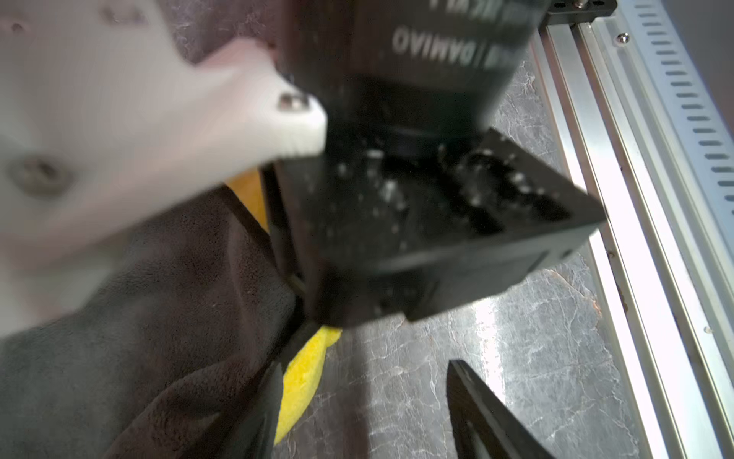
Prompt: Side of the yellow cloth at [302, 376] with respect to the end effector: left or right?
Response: left

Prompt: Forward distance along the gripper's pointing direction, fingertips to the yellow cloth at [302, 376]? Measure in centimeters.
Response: approx. 1.5 cm

